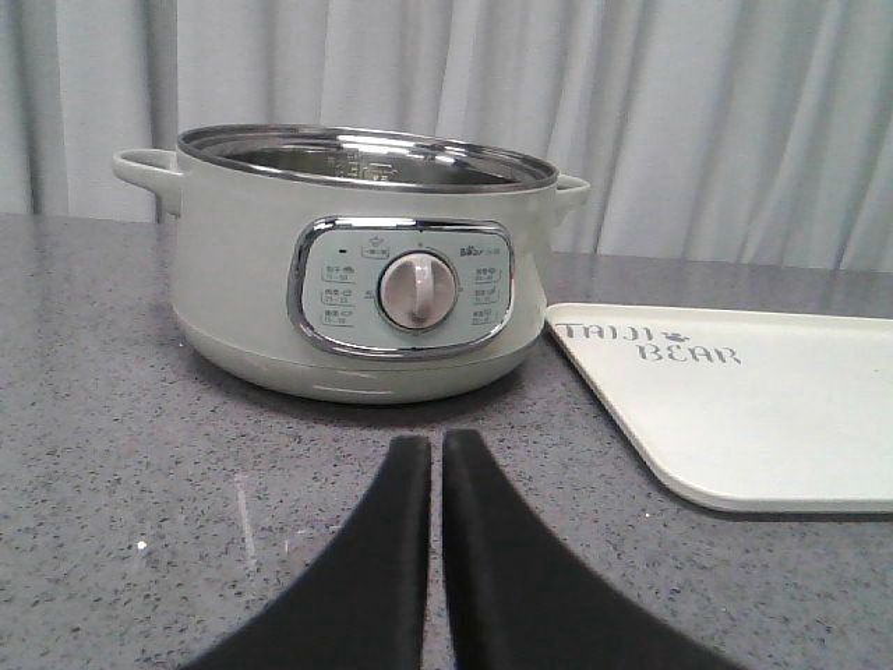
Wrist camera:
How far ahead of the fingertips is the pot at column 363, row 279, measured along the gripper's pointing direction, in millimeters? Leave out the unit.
224

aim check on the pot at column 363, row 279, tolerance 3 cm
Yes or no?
no

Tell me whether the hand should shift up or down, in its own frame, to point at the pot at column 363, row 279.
down

